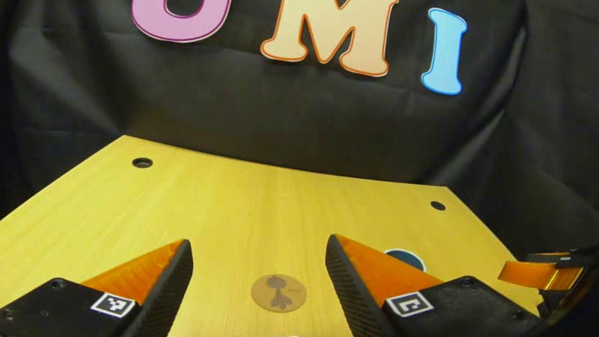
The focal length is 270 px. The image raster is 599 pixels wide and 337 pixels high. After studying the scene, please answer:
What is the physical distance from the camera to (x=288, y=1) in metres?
0.51

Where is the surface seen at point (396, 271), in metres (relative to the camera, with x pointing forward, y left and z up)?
(0.114, -0.048, -0.058)

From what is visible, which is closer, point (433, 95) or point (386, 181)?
point (433, 95)

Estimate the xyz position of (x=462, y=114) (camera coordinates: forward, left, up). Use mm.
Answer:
(734, -549, 178)

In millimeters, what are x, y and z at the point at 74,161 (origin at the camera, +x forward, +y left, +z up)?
(596, 687, -5)

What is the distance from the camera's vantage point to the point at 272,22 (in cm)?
53.7

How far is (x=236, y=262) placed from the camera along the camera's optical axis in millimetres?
422

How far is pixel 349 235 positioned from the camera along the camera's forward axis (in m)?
0.56

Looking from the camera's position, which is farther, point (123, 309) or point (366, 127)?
point (366, 127)

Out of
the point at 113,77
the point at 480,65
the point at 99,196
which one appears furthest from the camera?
the point at 480,65

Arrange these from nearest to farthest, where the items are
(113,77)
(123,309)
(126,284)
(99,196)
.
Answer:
(123,309) → (126,284) → (99,196) → (113,77)

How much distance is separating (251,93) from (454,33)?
2.119ft

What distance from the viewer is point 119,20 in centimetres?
45.3

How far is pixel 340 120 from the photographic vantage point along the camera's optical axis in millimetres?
704

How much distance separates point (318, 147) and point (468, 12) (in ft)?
2.32

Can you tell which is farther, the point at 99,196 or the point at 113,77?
the point at 113,77

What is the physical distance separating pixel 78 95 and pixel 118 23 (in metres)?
0.26

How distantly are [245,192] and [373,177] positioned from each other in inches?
16.45

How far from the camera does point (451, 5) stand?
54.6 centimetres

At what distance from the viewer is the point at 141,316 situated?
67mm

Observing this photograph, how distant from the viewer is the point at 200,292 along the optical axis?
0.34 m

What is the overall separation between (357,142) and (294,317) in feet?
1.82

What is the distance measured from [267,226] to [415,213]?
0.42 m
